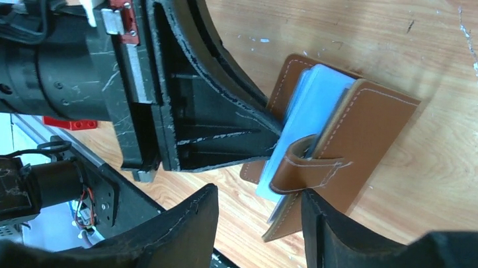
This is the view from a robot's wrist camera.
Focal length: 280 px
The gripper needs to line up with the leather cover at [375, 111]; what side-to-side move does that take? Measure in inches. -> 2.3 inches to the right.
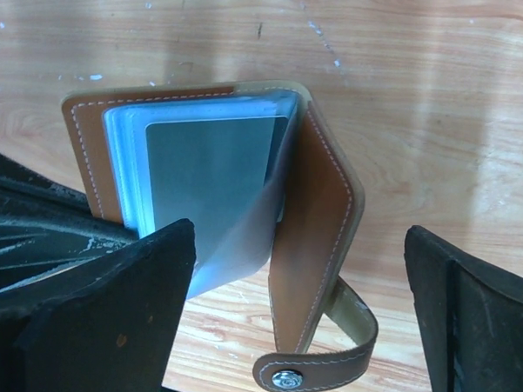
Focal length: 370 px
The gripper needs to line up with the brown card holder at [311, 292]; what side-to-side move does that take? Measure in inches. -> 0.2 inches to the right.
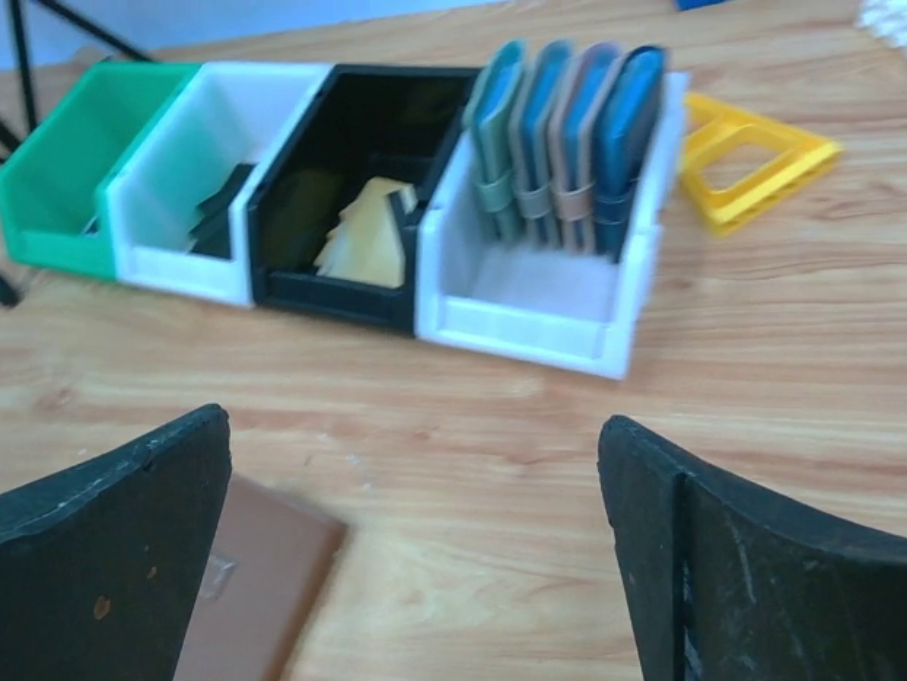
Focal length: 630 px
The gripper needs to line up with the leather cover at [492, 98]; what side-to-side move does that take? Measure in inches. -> 1.4 inches to the right.
